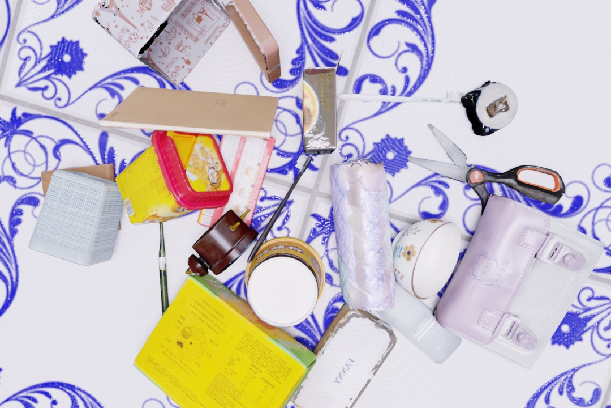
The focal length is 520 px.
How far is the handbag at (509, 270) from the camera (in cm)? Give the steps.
Edge pixels: (549, 216), (485, 347)
Actual size ≈ 19.8 cm
Size in pixels = sqrt((549 - 485)^2 + (347 - 216)^2) = 146 px
Distance = focal length * actual size / size in pixels = 520 * 19.8 / 146 = 70.5 cm
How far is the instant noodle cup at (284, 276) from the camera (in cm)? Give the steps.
Edge pixels: (283, 237), (283, 327)
Actual size ≈ 12.5 cm
Size in pixels = 327 - 237 = 90 px
Distance = focal length * actual size / size in pixels = 520 * 12.5 / 90 = 72.2 cm
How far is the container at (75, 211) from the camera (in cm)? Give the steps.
Edge pixels: (94, 175), (66, 260)
Actual size ≈ 12.4 cm
Size in pixels = sqrt((94 - 66)^2 + (260 - 175)^2) = 89 px
Distance = focal length * actual size / size in pixels = 520 * 12.4 / 89 = 72.4 cm
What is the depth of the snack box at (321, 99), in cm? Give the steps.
Edge pixels: (321, 67), (317, 155)
Actual size ≈ 11.9 cm
Size in pixels = sqrt((321 - 317)^2 + (155 - 67)^2) = 88 px
Distance = focal length * actual size / size in pixels = 520 * 11.9 / 88 = 70.3 cm
